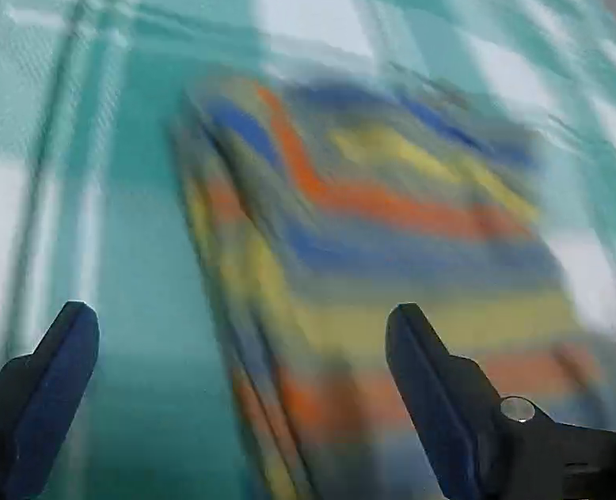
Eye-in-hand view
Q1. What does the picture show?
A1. A blurry view past two dark gripper fingers of a folded cloth item with grey, blue, orange and yellow stripes, lying on a green and white checked cloth.

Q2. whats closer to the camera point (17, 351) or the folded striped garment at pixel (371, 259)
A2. point (17, 351)

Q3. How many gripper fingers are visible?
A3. Two fingers

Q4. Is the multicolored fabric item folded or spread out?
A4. It is folded.

